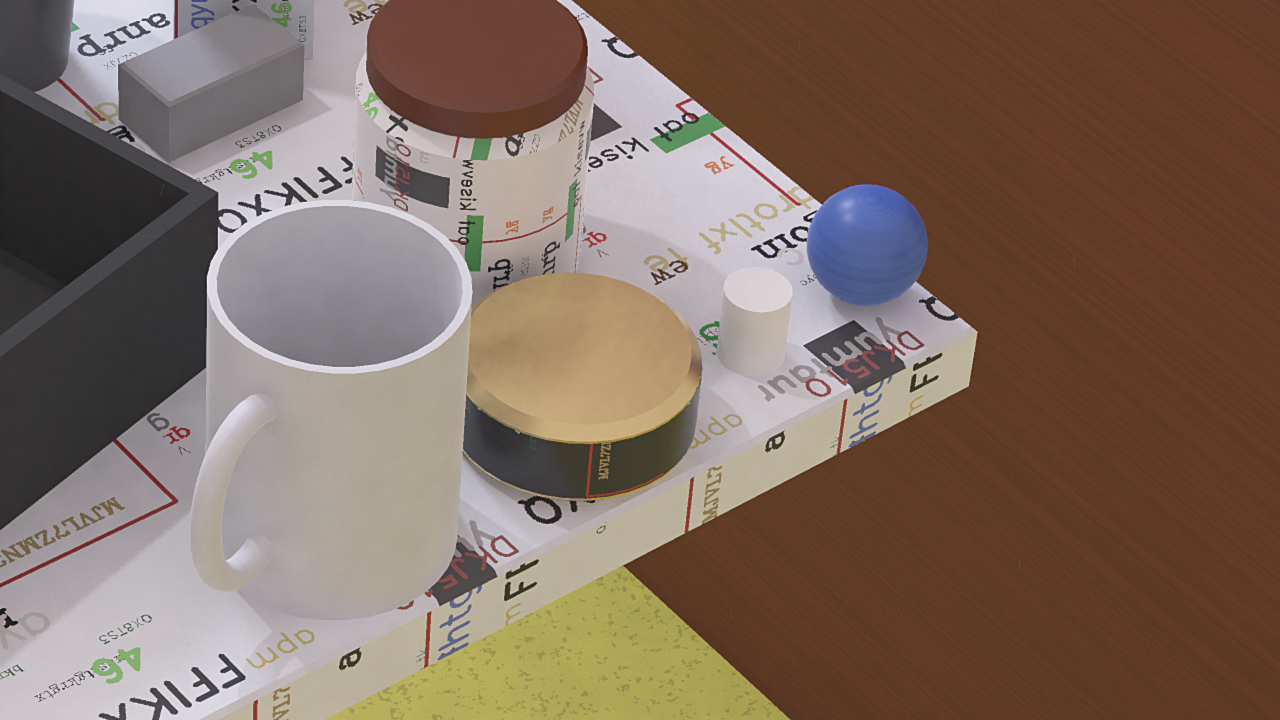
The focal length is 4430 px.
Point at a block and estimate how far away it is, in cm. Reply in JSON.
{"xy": [210, 82], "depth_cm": 159.7}
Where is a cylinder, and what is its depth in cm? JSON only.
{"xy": [754, 321], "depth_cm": 152.5}
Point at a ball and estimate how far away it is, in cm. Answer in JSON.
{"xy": [867, 245], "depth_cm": 154.4}
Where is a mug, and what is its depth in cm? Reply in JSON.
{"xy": [327, 443], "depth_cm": 138.6}
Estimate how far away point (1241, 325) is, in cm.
185.4
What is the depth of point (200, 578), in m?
1.449
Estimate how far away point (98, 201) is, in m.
1.510
